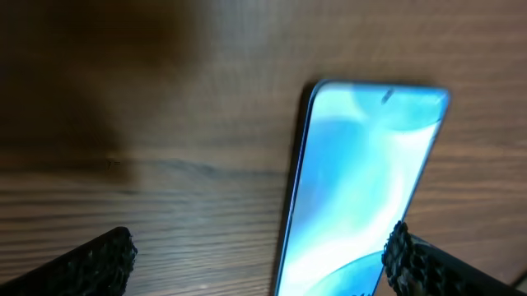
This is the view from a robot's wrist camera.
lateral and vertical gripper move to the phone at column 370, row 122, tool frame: right by 52mm, then up by 27mm
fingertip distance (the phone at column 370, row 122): 77mm
